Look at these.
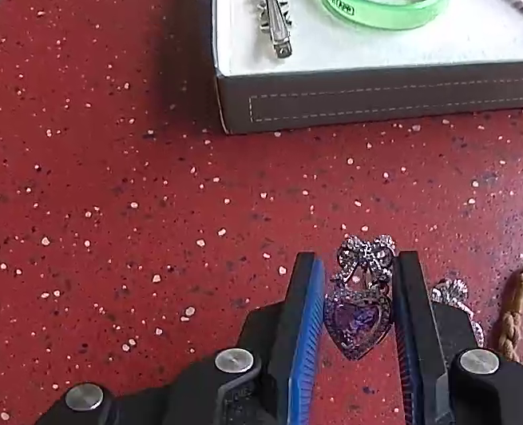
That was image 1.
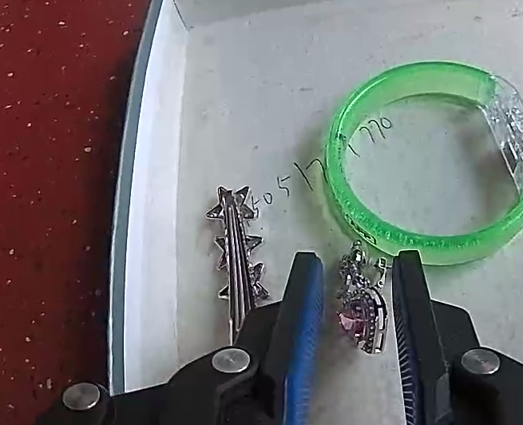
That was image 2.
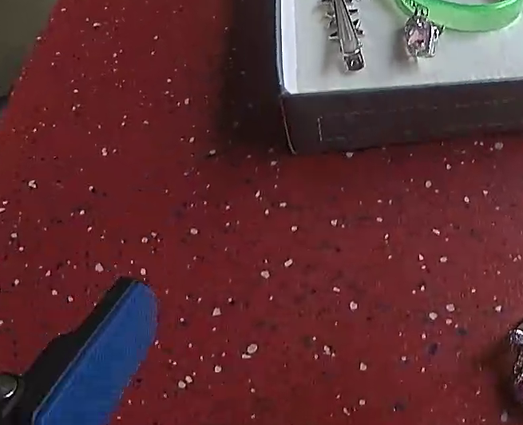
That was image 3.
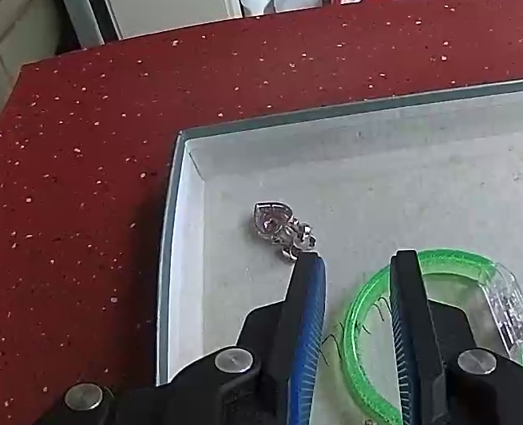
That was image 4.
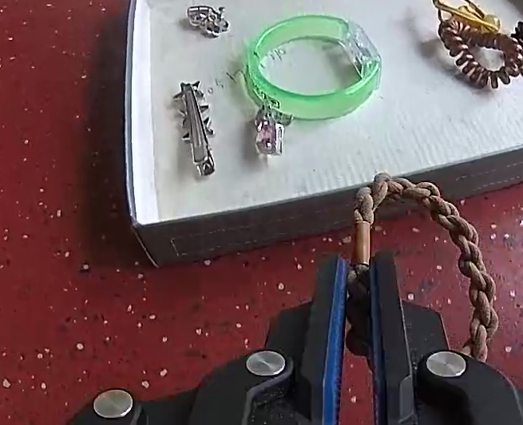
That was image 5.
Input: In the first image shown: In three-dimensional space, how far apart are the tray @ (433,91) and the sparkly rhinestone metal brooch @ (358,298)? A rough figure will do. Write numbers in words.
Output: one hundred twenty-one millimetres
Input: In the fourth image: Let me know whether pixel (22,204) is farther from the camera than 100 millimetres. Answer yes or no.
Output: yes
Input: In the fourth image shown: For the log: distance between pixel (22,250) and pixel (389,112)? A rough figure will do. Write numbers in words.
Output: two hundred thirteen millimetres
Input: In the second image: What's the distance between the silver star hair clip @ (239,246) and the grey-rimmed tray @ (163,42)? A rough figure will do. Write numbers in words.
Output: ninety-four millimetres
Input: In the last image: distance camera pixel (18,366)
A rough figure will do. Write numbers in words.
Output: one hundred ninety-eight millimetres
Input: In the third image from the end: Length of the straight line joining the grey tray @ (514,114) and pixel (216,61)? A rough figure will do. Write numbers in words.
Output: one hundred forty-eight millimetres
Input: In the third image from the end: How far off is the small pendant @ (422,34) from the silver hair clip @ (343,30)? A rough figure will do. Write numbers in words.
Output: thirty-nine millimetres
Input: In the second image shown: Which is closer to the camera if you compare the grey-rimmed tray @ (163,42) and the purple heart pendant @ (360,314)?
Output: the purple heart pendant
